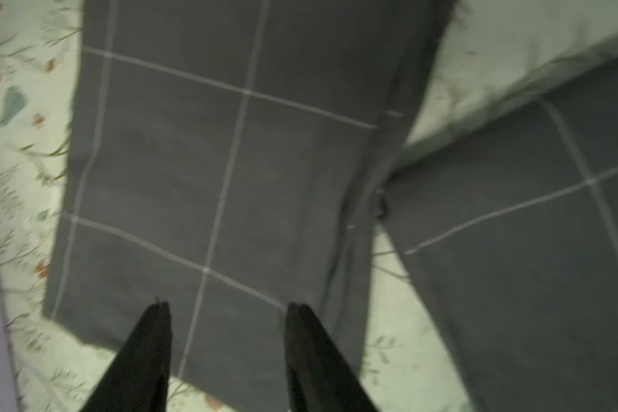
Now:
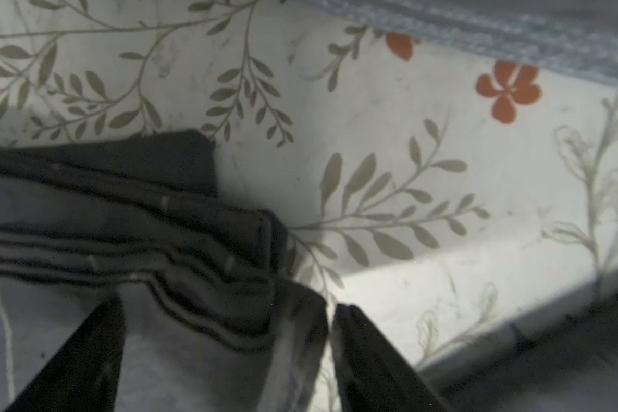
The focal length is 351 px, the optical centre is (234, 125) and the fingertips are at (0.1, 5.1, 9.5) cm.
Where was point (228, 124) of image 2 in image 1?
out of view
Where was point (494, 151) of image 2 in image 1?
out of view
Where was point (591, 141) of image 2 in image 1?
out of view
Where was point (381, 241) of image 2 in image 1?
out of view
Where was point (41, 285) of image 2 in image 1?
out of view
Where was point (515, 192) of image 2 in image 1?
out of view
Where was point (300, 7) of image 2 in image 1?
out of view
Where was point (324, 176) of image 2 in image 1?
out of view
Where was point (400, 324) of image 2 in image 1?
[511, 45]
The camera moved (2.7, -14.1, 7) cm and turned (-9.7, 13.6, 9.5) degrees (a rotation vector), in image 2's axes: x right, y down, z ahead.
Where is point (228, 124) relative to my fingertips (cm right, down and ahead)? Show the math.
Match in image 1: out of view, so can't triangulate
Estimated depth ≈ 9.8 cm
Right of the camera = (x − centre x) × depth ÷ focal length = (228 − 234) × 9.8 ÷ 351 = -0.2 cm
Down from the camera = (y − centre y) × depth ÷ focal length = (124 − 125) × 9.8 ÷ 351 = 0.0 cm
From the fingertips = (right, down, depth) − fingertips = (-0.2, 0.0, 9.8) − (0.1, 5.1, 9.5) = (-0.3, -5.1, 0.3) cm
Would closing now pinch that exact spot? no
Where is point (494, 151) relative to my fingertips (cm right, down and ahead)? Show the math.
Match in image 1: out of view, so can't triangulate
Estimated depth ≈ 9.6 cm
Right of the camera = (x − centre x) × depth ÷ focal length = (494 − 234) × 9.6 ÷ 351 = 7.1 cm
Down from the camera = (y − centre y) × depth ÷ focal length = (151 − 125) × 9.6 ÷ 351 = 0.7 cm
From the fingertips = (right, down, depth) − fingertips = (7.1, 0.7, 9.6) − (0.1, 5.1, 9.5) = (7.0, -4.4, 0.1) cm
Would closing now pinch that exact spot? no
